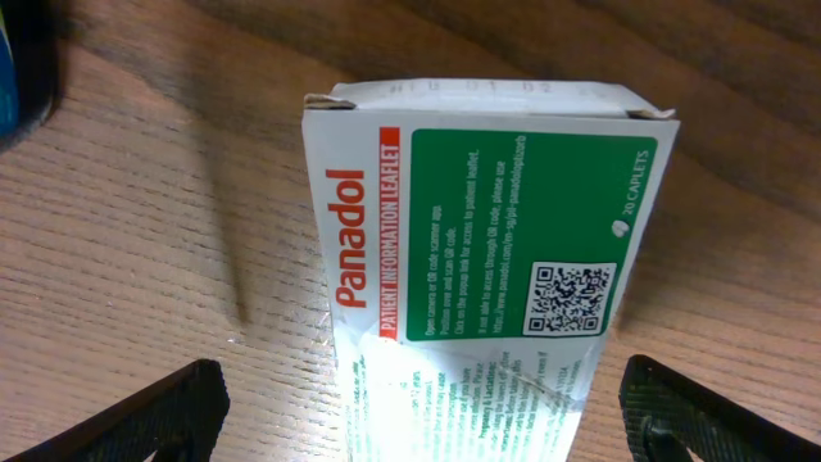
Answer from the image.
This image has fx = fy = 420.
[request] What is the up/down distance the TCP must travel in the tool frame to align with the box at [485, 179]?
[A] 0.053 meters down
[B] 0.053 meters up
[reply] [B]
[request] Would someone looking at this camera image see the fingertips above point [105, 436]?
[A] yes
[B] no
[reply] [A]
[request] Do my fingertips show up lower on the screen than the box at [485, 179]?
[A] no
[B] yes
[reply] [B]
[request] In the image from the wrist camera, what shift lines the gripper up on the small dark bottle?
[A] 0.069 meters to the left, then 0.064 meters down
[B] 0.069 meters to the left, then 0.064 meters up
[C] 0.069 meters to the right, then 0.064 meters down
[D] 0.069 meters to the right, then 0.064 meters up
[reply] [B]
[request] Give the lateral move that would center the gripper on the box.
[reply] 0.011 meters to the right
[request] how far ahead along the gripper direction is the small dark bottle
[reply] 0.009 meters
